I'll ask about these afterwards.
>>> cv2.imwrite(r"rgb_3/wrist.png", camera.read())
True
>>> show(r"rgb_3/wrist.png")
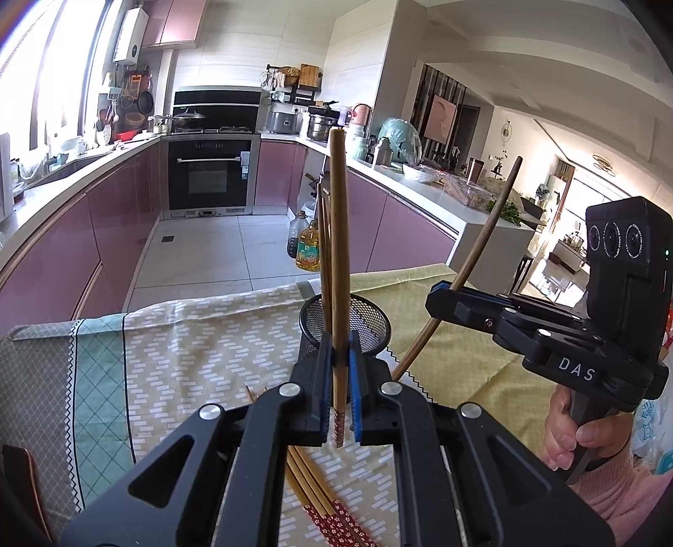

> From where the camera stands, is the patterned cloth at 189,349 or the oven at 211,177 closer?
patterned cloth
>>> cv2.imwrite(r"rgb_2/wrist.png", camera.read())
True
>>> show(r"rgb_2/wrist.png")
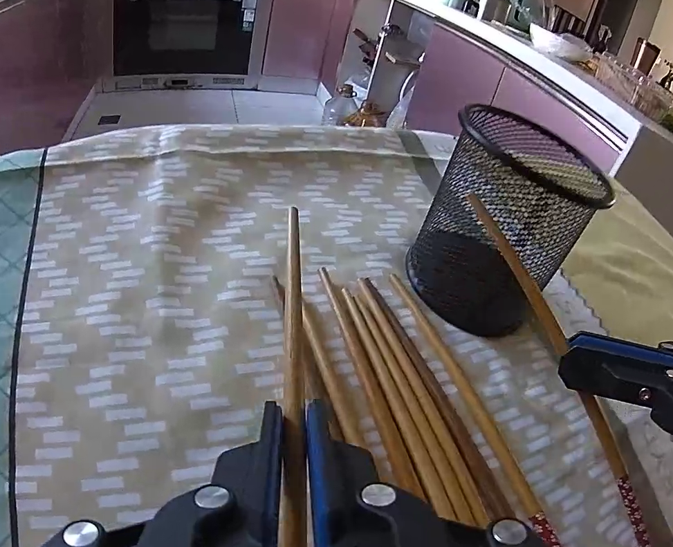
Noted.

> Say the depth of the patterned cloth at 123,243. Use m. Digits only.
0.20
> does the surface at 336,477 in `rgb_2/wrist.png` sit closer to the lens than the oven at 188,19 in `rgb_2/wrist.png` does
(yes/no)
yes
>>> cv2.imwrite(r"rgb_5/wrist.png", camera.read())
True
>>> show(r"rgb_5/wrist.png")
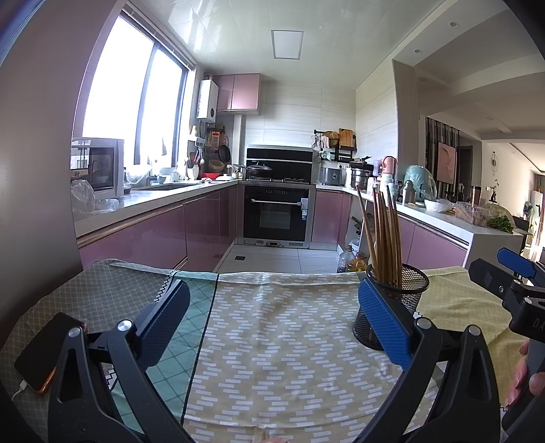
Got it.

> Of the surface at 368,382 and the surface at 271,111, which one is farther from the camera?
surface at 271,111
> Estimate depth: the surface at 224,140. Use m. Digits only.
2.71
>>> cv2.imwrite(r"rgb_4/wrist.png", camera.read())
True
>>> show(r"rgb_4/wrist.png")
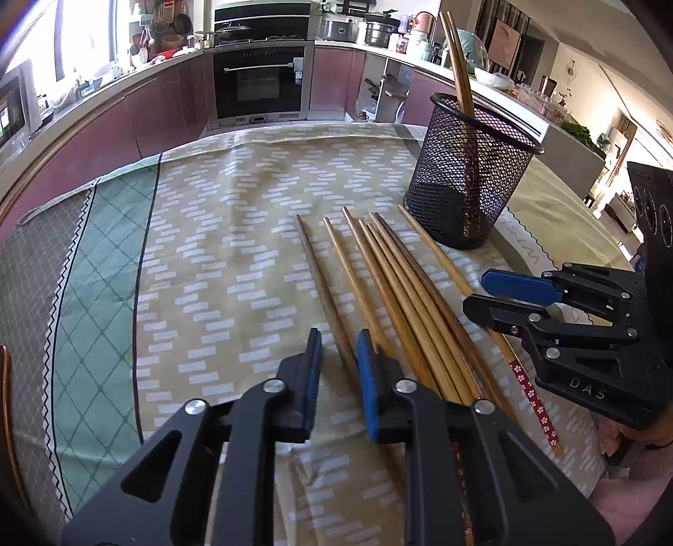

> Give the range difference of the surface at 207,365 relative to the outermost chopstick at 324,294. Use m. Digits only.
-0.03
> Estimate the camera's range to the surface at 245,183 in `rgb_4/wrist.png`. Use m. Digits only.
0.19
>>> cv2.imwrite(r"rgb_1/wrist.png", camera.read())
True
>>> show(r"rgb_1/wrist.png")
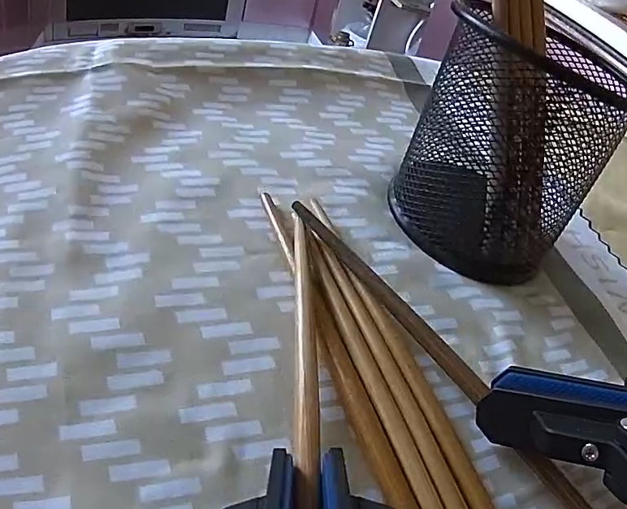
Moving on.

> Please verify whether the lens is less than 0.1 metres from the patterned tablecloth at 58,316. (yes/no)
no
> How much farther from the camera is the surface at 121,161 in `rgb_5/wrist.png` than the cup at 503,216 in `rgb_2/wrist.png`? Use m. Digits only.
0.48
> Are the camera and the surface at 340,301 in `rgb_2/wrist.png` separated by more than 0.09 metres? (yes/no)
yes
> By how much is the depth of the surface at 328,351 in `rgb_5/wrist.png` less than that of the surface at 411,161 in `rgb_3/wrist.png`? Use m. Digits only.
1.34
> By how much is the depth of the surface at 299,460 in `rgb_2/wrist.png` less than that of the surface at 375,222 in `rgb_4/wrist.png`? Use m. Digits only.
0.08
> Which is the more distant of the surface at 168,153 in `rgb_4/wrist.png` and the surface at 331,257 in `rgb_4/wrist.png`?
surface at 168,153 in `rgb_4/wrist.png`
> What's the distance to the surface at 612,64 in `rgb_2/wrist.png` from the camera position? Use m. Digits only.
0.79
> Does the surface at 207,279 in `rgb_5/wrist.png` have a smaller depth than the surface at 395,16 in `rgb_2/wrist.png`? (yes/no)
yes
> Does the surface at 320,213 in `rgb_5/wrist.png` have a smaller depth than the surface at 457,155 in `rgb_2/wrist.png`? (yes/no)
no
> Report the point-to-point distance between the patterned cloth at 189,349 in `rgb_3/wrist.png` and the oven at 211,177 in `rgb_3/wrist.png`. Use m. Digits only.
2.14
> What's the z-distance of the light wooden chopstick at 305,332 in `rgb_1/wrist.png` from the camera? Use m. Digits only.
0.15
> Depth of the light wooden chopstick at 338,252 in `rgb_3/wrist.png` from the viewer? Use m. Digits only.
0.10
